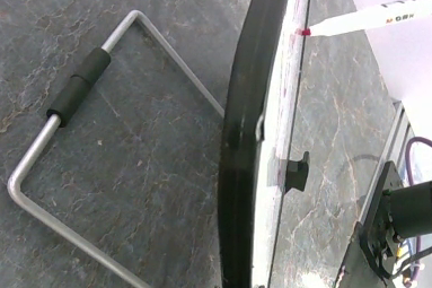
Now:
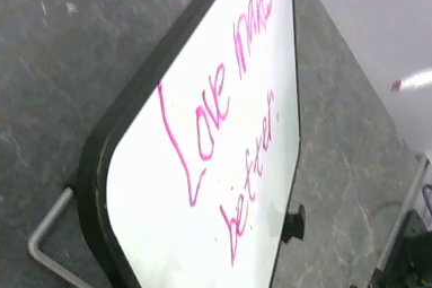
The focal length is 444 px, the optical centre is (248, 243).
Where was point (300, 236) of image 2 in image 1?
[301, 188]
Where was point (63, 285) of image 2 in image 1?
[51, 241]
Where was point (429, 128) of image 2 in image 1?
[411, 74]
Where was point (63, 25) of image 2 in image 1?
out of view
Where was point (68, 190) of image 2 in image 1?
[53, 118]
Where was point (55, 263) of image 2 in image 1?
[41, 214]
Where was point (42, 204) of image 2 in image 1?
[21, 136]
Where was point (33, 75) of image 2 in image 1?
out of view
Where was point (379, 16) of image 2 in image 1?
out of view
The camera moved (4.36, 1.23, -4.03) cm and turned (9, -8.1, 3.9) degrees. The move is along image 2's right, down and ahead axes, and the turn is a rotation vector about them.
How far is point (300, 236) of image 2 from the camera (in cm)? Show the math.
Match in image 1: (301, 188)
Lens distortion: small
Without the rotation = (301, 188) rotated by (-9, 8.1, -3.9) degrees = (364, 252)
Parallax in x = 364 - 300 = 64 px
Pixels from centre = 364 - 248 = 116 px
Depth = (focal length * move right - pixels from centre * move ahead) / parallax = (444 * 4.36 - 116 * (-4.03)) / 64 = (1935.84 - (-467.48)) / 64 = 2403.32 / 64 = 37.6 cm
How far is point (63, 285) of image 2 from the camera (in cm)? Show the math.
Match in image 1: (51, 241)
Lens distortion: small
Without the rotation = (51, 241) rotated by (-9, 8.1, -3.9) degrees = (123, 321)
Parallax in x = 123 - 63 = 60 px
Pixels from centre = 123 - 248 = -125 px
Depth = (focal length * move right - pixels from centre * move ahead) / parallax = (444 * 4.36 - (-125) * (-4.03)) / 60 = (1935.84 - 503.75) / 60 = 1432.09 / 60 = 23.9 cm
